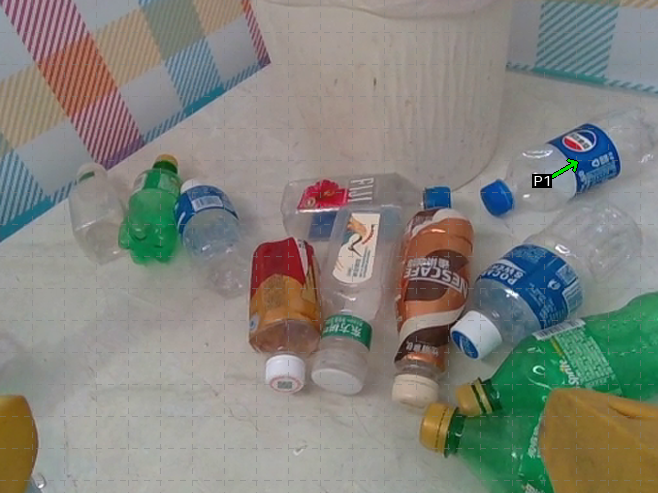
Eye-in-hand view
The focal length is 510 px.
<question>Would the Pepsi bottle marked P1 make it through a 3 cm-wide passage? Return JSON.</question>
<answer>{"estimate": false}</answer>
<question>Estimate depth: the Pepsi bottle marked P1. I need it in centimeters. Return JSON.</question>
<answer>{"estimate_cm": 44.8}</answer>
